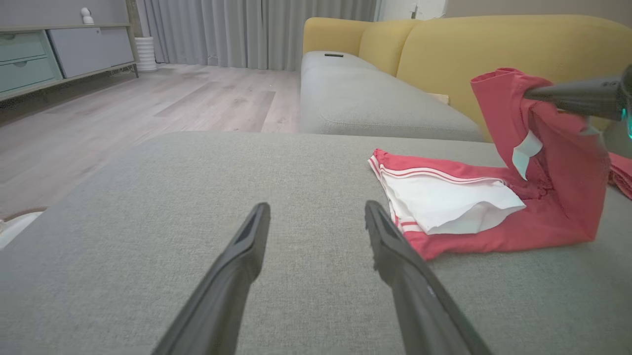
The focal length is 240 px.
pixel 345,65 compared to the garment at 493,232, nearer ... The garment at 493,232.
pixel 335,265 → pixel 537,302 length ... 0.184 meters.
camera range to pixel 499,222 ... 0.251 meters.
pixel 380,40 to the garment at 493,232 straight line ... 2.124 meters.
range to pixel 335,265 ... 0.222 meters.
